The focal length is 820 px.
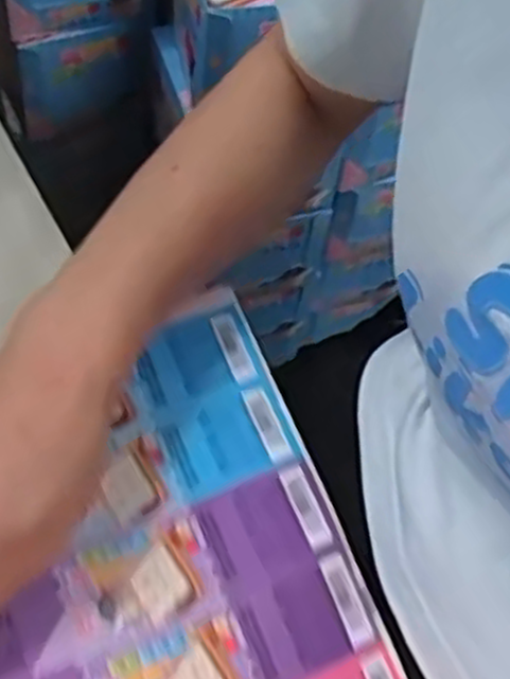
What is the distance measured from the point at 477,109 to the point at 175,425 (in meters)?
0.208

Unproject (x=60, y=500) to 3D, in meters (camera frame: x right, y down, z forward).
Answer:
(-0.068, 0.054, 0.303)

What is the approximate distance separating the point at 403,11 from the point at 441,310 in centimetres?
12.6

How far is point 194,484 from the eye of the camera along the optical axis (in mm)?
378

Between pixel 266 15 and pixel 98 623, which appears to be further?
pixel 266 15

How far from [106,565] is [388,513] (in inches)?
5.07

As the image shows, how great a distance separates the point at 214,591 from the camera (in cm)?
35.6

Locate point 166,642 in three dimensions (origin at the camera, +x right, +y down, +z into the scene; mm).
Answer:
(-34, 112, 342)

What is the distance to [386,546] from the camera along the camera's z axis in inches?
15.52

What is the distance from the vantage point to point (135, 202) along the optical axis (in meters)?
0.368

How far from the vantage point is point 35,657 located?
32.2cm

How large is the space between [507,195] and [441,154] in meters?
0.024

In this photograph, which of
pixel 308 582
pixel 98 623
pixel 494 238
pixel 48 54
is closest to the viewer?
pixel 494 238

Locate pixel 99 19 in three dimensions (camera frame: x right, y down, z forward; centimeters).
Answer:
(-15.1, -31.0, 75.5)

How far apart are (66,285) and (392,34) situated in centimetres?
17.2

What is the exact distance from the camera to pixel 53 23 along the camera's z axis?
74.2 centimetres

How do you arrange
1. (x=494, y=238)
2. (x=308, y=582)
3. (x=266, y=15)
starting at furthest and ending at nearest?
(x=266, y=15) > (x=308, y=582) > (x=494, y=238)

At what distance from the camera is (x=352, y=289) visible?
105.9 cm

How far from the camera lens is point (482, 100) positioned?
24.3 cm

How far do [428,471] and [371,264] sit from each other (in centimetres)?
67.0

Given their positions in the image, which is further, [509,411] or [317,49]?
[317,49]

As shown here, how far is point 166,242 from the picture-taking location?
1.156 ft

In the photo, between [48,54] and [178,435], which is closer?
[178,435]
